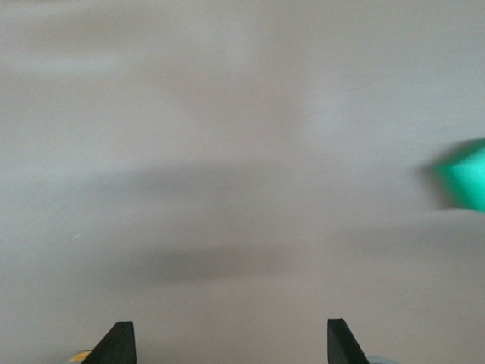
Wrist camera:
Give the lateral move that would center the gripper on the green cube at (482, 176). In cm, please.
Right by 19.7 centimeters.
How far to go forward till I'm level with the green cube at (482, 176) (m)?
About 0.106 meters.
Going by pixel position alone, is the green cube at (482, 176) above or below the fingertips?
Above.
